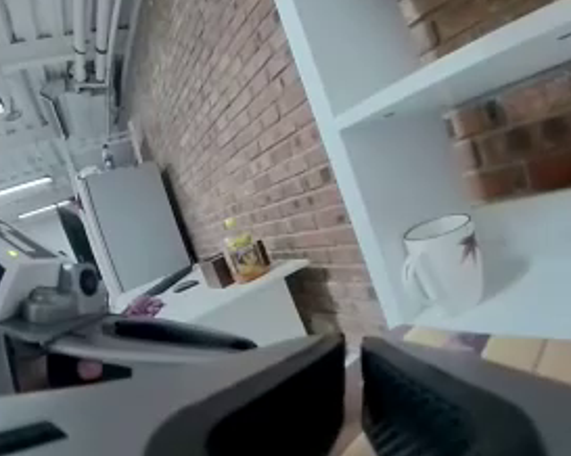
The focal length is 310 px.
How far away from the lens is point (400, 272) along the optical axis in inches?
13.42

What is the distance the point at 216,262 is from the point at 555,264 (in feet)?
3.03

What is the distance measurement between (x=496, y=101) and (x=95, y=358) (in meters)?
0.57

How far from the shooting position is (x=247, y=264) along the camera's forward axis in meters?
0.99

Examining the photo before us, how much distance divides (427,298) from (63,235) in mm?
3795

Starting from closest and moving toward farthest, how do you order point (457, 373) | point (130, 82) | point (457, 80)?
point (457, 373) < point (457, 80) < point (130, 82)

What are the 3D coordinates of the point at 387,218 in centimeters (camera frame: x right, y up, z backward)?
(11.2, 0.9, -33.8)

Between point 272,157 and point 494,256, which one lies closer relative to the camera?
point 494,256

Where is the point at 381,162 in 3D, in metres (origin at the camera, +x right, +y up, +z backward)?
(0.107, 0.074, -0.338)

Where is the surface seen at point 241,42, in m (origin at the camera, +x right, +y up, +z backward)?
(-0.166, 0.604, -0.958)

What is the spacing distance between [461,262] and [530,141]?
0.28 meters

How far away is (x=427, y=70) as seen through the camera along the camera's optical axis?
20.6 cm

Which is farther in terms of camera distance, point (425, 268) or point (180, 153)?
point (180, 153)

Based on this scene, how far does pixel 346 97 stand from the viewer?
0.33 meters

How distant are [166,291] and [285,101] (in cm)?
92.4

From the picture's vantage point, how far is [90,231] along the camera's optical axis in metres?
2.05

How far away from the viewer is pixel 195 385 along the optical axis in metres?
0.08

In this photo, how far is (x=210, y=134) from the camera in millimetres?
1415

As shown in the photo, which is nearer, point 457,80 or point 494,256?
point 457,80

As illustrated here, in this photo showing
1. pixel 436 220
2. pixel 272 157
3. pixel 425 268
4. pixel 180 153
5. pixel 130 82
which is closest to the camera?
pixel 425 268

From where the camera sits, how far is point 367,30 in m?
0.35

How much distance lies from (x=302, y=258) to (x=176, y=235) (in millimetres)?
1372

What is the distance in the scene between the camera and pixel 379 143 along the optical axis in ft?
1.11
